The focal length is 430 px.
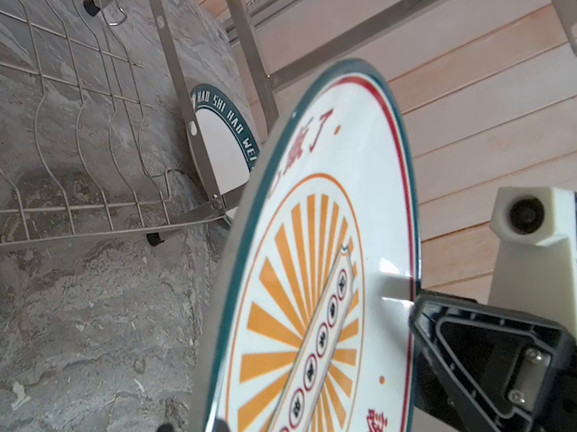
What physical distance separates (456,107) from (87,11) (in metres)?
0.549

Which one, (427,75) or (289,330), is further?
(427,75)

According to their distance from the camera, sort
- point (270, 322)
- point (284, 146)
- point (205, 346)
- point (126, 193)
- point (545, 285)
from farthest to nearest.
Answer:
point (126, 193)
point (545, 285)
point (270, 322)
point (284, 146)
point (205, 346)

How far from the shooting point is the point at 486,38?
0.704 meters

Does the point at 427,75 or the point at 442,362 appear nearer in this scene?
the point at 442,362

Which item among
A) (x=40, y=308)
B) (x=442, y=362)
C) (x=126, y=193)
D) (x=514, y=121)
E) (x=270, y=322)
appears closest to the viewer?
(x=270, y=322)

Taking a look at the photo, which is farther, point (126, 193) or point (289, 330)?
point (126, 193)

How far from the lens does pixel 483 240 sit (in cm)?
71.1

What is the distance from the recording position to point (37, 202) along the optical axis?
0.909ft

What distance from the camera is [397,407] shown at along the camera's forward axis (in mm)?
243

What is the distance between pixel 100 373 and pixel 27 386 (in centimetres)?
5.9

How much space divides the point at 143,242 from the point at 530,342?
27.9 centimetres

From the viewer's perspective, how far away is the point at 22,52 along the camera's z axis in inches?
11.83

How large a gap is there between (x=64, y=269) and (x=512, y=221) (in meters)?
0.289

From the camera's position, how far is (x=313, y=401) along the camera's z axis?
0.172m

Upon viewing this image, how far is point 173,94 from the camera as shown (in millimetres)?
506

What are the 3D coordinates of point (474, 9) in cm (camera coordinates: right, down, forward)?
(26.4, -28.8, 70.7)

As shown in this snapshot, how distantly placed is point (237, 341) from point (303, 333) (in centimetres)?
5.0

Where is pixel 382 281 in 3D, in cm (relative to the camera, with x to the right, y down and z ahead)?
(4.3, 3.0, 23.0)

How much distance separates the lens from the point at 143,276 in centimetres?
36.0

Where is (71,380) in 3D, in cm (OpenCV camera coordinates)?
(-14.3, 10.2, 26.4)

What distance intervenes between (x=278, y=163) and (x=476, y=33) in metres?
0.705

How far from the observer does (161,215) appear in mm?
412
